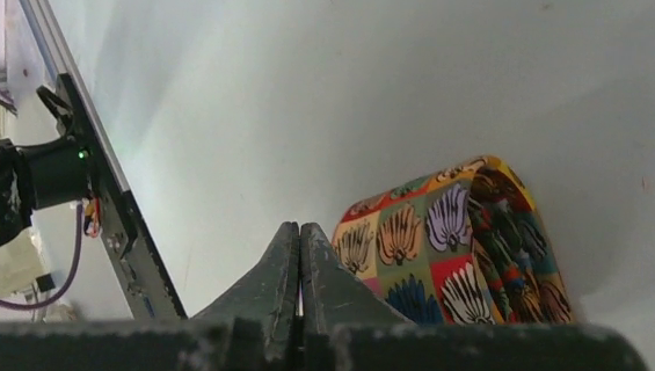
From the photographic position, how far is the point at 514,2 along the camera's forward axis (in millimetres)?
157

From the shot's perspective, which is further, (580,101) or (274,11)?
(274,11)

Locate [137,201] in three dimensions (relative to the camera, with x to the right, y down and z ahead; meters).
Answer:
(-0.176, 0.014, 0.453)

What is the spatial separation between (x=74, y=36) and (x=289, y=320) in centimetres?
48.9

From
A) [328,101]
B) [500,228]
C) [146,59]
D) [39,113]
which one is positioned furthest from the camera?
[39,113]

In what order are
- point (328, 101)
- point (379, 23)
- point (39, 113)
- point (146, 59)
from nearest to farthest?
1. point (379, 23)
2. point (328, 101)
3. point (146, 59)
4. point (39, 113)

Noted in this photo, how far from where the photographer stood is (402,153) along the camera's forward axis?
206 millimetres

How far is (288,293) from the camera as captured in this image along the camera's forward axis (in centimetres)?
9.0

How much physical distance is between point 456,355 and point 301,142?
22.3 centimetres

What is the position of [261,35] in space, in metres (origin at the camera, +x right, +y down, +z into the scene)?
(-0.035, -0.078, 0.254)

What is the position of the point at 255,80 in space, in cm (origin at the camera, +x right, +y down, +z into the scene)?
(-4.0, -5.7, 26.8)

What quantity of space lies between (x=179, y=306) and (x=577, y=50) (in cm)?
38.3

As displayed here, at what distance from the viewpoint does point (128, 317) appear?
557 millimetres

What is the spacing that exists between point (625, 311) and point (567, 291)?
0.017 m

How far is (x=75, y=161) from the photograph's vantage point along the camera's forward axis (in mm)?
478

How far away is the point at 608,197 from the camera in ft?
0.499

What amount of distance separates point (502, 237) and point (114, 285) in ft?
1.684

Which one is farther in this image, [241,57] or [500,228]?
[241,57]

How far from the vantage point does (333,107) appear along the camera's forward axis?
229mm

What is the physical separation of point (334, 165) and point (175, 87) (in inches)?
6.22

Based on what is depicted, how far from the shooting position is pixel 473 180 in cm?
16.1

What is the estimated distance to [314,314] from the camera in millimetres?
79

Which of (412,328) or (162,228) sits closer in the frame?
(412,328)
